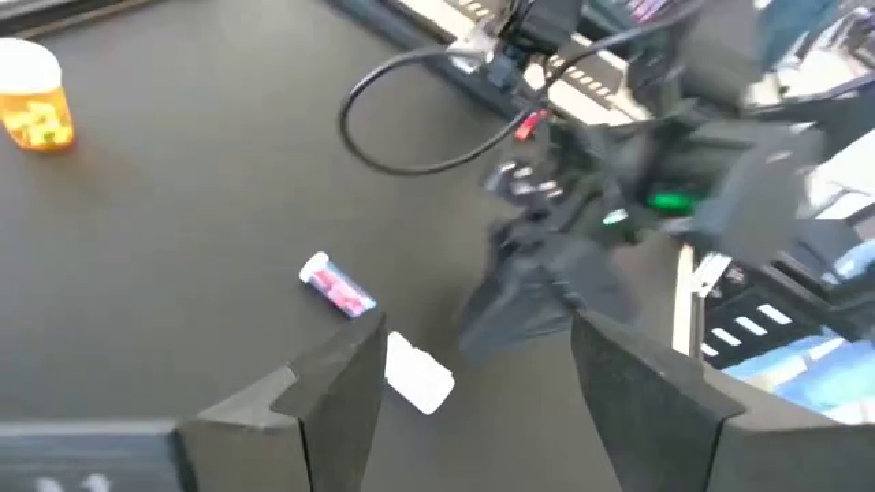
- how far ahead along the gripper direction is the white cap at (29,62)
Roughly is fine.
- About 23cm, forward only.
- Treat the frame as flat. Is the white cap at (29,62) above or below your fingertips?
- In the frame, the white cap at (29,62) is above the fingertips.
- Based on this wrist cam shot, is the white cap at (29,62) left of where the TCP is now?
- Yes
